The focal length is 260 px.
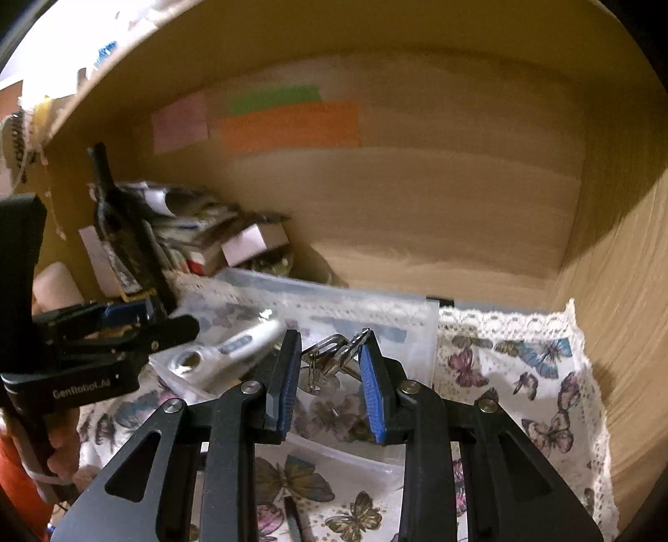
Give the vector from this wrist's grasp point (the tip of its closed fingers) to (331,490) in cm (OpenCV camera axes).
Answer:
(0.2, 13.5, 2.5)

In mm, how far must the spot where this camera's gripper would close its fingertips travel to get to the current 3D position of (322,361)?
9

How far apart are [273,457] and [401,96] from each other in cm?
39.4

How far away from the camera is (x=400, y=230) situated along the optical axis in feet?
1.10

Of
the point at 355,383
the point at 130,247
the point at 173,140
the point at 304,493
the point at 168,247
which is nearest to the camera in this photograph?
the point at 304,493

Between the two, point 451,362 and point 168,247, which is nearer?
point 451,362

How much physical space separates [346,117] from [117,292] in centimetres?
48.8

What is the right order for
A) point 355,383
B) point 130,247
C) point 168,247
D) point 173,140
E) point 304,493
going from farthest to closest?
point 173,140, point 168,247, point 130,247, point 355,383, point 304,493

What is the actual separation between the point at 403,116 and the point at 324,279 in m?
0.27

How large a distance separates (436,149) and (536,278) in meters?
0.24

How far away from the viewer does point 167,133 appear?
342mm

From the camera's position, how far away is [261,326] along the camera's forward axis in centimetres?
29.5

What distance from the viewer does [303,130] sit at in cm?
29.6

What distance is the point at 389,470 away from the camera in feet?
0.37

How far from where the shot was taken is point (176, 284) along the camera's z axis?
0.35 metres

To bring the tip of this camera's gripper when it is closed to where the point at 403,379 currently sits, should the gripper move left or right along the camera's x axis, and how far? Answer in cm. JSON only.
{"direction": "right", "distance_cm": 2.6}

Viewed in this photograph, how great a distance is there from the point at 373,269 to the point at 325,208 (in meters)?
0.12

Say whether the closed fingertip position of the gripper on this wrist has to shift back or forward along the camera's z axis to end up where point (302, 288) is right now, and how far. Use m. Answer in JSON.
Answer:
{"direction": "forward", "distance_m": 0.153}

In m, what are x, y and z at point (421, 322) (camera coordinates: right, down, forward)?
(0.116, 0.057, 0.301)

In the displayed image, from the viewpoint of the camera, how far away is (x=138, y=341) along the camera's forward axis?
0.11 m

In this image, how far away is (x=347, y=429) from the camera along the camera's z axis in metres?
0.20

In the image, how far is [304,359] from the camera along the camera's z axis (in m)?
0.12

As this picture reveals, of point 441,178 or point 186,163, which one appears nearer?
point 441,178

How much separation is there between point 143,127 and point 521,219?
2.151 feet

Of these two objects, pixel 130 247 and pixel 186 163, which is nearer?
pixel 130 247

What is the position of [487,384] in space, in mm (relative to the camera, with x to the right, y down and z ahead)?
(168, 114, 217)

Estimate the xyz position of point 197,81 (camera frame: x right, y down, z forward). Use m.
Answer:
(-0.202, -0.303, 0.274)
